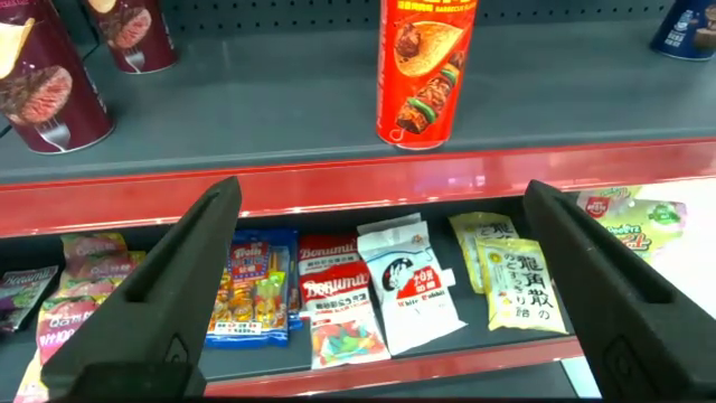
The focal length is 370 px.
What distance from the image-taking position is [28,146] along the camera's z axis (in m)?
0.301

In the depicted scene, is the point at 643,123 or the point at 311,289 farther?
the point at 311,289

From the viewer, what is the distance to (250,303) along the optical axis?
628 mm

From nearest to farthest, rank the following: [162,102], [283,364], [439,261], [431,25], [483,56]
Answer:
1. [431,25]
2. [162,102]
3. [483,56]
4. [283,364]
5. [439,261]

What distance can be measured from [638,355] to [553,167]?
0.865 feet

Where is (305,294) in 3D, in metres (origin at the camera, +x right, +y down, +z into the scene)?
(-0.087, 0.152, 0.637)

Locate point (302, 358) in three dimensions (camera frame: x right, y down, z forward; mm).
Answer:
(-86, 244, 591)

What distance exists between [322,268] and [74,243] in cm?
54.3

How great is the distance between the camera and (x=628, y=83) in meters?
0.396

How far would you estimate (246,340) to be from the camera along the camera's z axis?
594 mm

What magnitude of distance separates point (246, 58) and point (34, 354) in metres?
0.767

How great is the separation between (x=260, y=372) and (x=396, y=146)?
45.7 cm

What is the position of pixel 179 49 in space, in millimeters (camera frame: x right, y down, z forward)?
(-227, -204, 468)

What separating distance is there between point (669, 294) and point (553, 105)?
1.063 ft

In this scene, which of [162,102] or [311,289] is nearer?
[162,102]

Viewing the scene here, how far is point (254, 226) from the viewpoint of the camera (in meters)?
0.737

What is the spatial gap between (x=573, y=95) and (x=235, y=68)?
1.215 feet

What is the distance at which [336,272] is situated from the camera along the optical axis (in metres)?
0.655

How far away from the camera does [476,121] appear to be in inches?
13.10

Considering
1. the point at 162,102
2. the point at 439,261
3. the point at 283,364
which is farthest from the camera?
the point at 439,261

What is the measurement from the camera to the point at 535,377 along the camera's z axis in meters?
0.924

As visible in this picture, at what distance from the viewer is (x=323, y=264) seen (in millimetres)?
672

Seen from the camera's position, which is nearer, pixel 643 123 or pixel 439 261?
pixel 643 123
